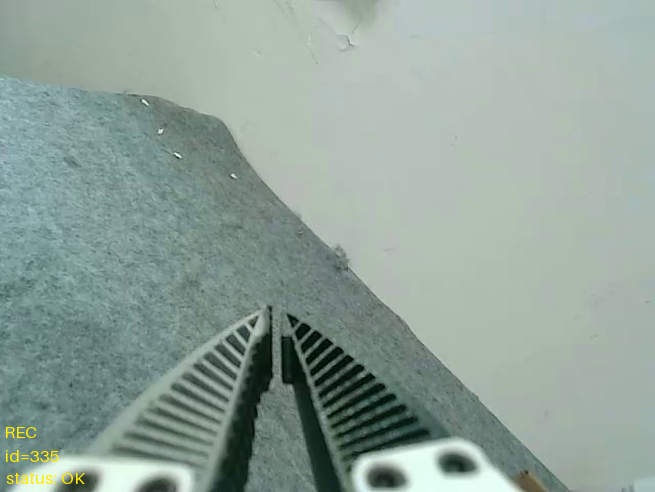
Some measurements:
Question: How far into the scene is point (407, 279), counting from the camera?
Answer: 511 mm.

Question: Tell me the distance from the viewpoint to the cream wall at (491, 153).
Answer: Roughly 454 mm.

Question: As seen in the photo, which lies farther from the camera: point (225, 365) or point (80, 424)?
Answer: Point (80, 424) is more distant.

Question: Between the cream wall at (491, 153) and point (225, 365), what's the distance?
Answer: approx 417 mm

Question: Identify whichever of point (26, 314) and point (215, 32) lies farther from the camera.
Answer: The more distant is point (215, 32).

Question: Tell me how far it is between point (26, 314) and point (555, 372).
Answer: It comes to 466 mm.

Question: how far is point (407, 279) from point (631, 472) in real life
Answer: It's about 294 mm.

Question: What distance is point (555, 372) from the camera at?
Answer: It's 476 mm away.

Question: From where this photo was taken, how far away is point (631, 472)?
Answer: Close to 464 mm.

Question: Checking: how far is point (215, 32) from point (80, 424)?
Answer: I'd say 465 mm.

